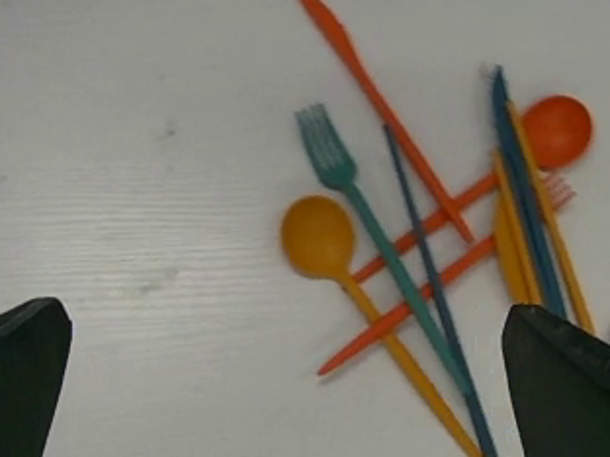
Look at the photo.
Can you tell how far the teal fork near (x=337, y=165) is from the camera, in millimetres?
Around 435 mm.
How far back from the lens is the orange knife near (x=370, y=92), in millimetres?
Around 447 mm.
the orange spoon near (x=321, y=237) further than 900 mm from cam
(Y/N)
N.
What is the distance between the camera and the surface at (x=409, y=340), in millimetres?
Around 414 mm.
